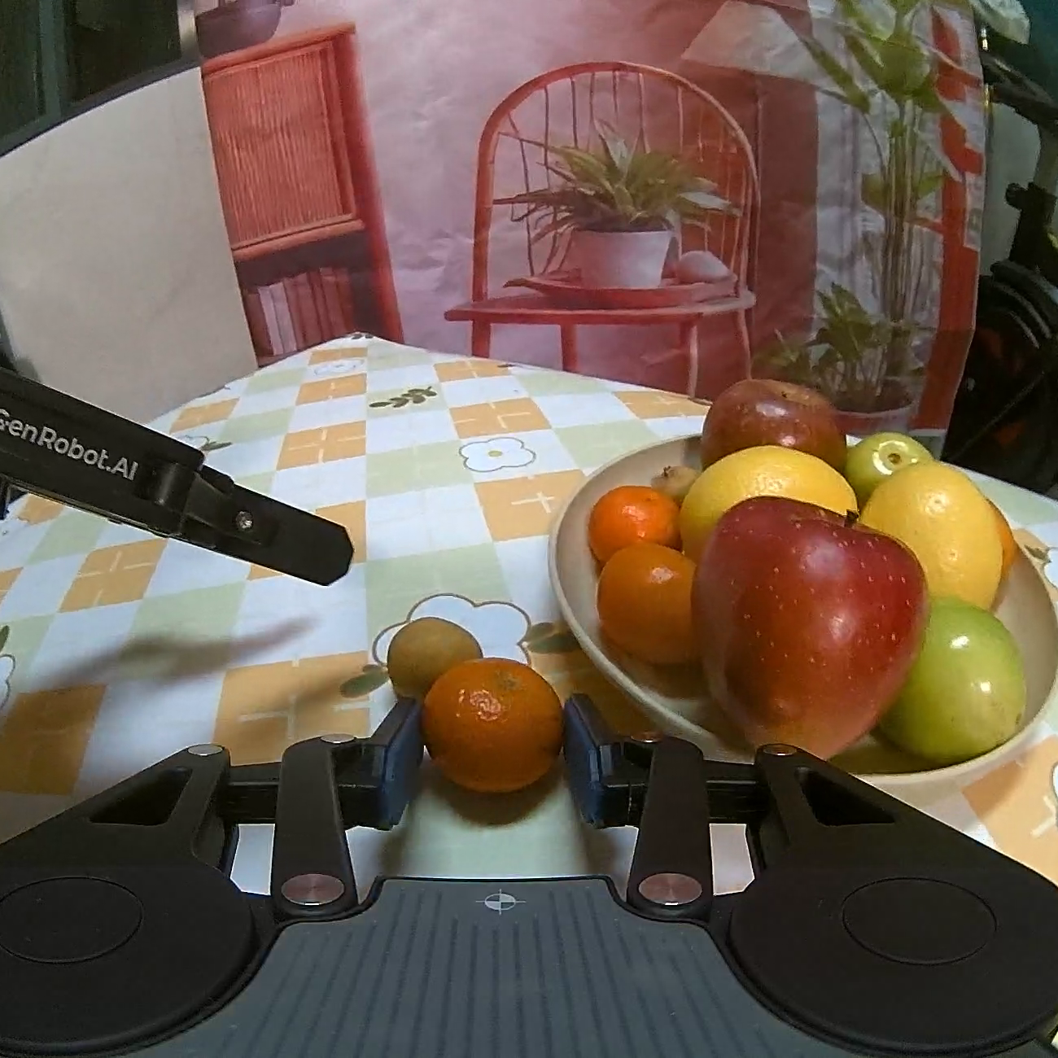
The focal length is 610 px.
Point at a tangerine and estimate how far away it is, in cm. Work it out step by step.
Pixel: (491, 718)
Opposite edges: (492, 657), (492, 792)
Apparent span = 792 - 657 = 135 px
Actual span: about 3.0 cm
Distance = focal length * actual span / apparent span = 610 * 3.0 / 135 = 13.6 cm
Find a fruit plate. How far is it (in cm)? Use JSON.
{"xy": [867, 758], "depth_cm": 14.1}
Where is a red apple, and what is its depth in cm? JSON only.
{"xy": [807, 604], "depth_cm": 10.8}
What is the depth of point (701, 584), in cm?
13.9
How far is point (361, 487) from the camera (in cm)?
31.5
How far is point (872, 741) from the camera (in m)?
0.148
